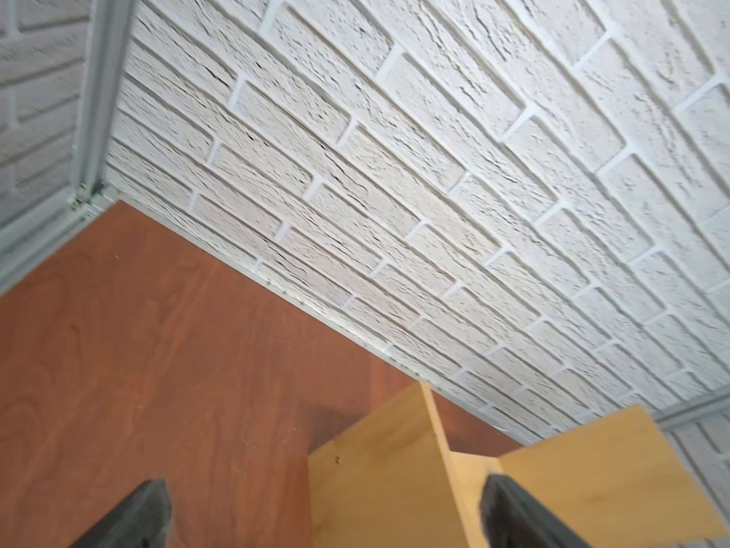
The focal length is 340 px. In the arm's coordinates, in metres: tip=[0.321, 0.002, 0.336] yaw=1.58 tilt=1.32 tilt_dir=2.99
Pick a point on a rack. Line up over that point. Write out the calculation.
Rack: at (385, 498)
Going straight down, the gripper lands: below the picture
Gap right in the picture ≈ 0.187 m
Gap up in the picture ≈ 0.077 m
Picture right, in the arm's axes = (cos(yaw), sin(yaw)) = (cos(1.58), sin(1.58)) = (-0.009, 1.000)
Picture up, in the arm's axes = (-sin(yaw), cos(yaw)) = (-1.000, -0.009)
Move = gap right × picture right + gap up × picture up = 0.187 × (-0.009, 1.000) + 0.077 × (-1.000, -0.009) = (-0.079, 0.186) m
New position = tip + move = (0.321, 0.002) + (-0.079, 0.186) = (0.242, 0.188) m
Distance to move = √((-0.079)² + 0.186²) = 0.202 m
Lined up before moving (within 0.02 m)? 0.202 ≥ 0.02, so no
